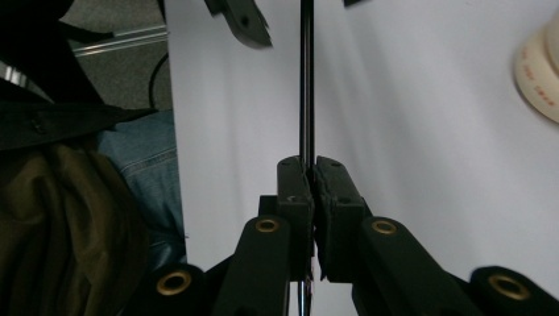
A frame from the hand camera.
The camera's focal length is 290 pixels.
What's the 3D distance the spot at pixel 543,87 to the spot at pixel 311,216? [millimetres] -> Straight line: 239 millimetres.
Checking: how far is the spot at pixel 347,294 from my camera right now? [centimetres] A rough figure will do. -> Approximately 19 centimetres.
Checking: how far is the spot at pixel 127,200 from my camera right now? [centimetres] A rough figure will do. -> Maybe 31 centimetres.
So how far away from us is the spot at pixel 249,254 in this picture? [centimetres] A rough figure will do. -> I'd say 6 centimetres.
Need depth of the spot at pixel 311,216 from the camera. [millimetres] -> The depth is 76 millimetres.
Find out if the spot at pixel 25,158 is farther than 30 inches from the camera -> no
